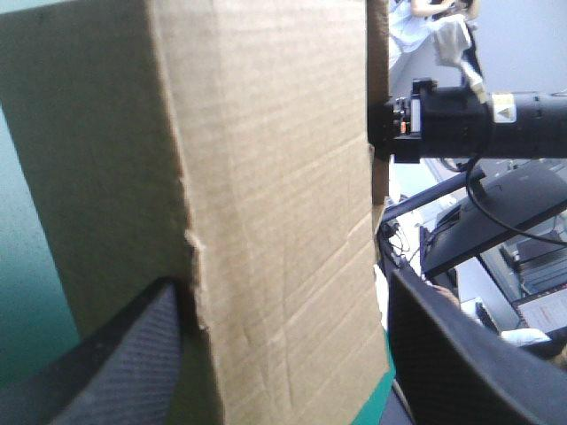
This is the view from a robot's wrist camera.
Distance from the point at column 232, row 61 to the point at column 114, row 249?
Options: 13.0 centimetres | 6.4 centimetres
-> 6.4 centimetres
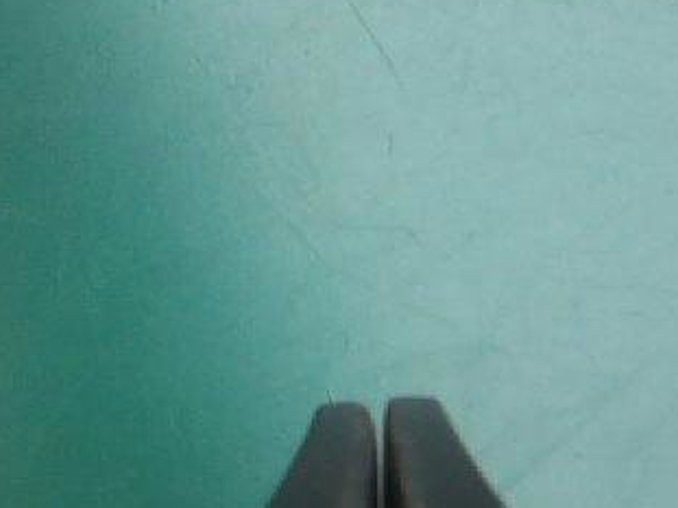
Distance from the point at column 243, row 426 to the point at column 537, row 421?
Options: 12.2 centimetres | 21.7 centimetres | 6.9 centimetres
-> 6.9 centimetres
